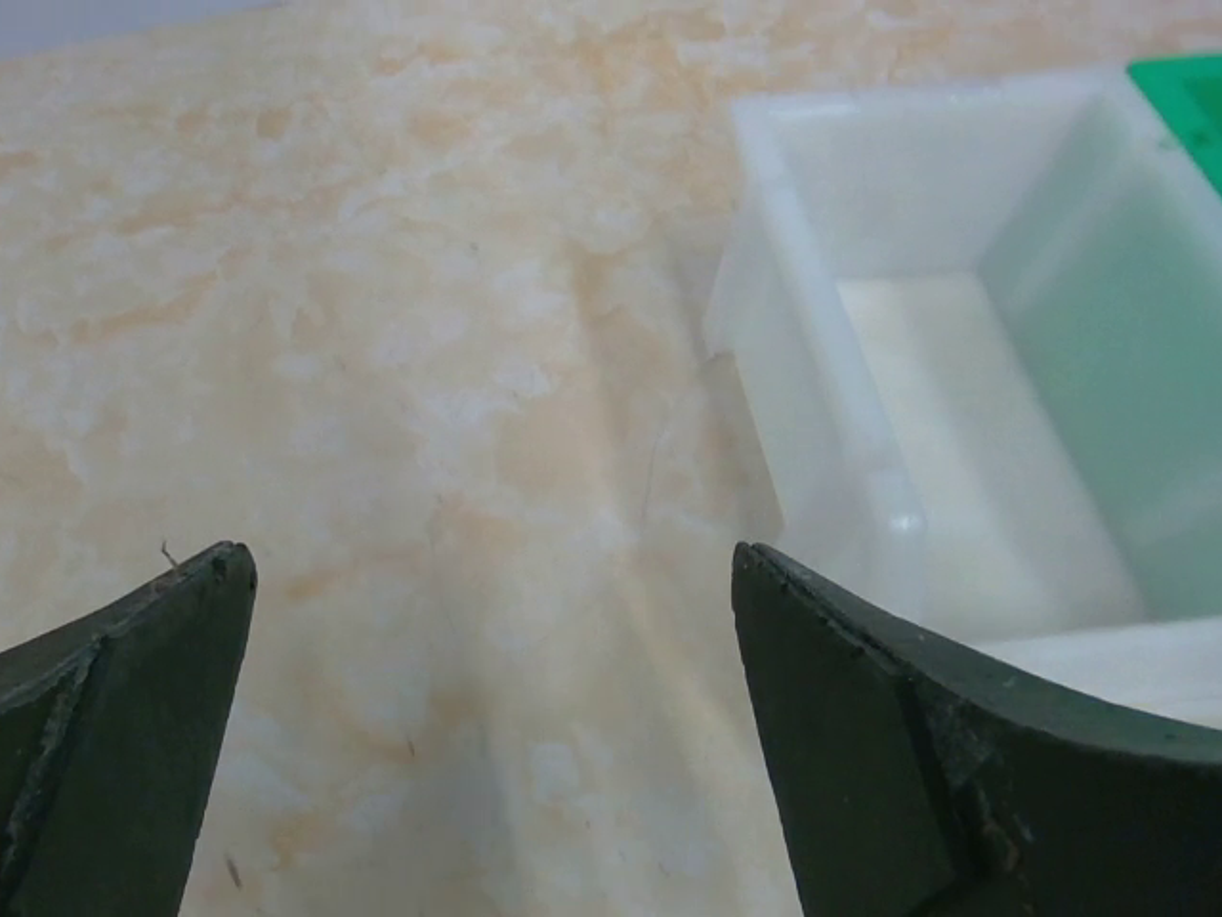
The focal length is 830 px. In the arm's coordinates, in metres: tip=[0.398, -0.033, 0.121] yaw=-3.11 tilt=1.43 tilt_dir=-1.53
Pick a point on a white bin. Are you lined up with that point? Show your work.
White bin: at (995, 316)
Spot straight below the gripper: (514, 717)
Error right in the picture ≈ 0.177 m
Error up in the picture ≈ 0.139 m
Picture right, in the arm's axes = (cos(yaw), sin(yaw)) = (cos(-3.11), sin(-3.11)) = (-1.000, -0.032)
Picture up, in the arm's axes = (-sin(yaw), cos(yaw)) = (0.032, -1.000)
Move = error right · picture right + error up · picture up = 0.177 · (-1.000, -0.032) + 0.139 · (0.032, -1.000) = (-0.173, -0.145) m
Target = tip + move = (0.398, -0.033) + (-0.173, -0.145) = (0.225, -0.178) m
Length of the move = √((-0.173)² + (-0.145)²) = 0.226 m
Lined up (within 0.02 m)? 0.226 ≥ 0.02, so no
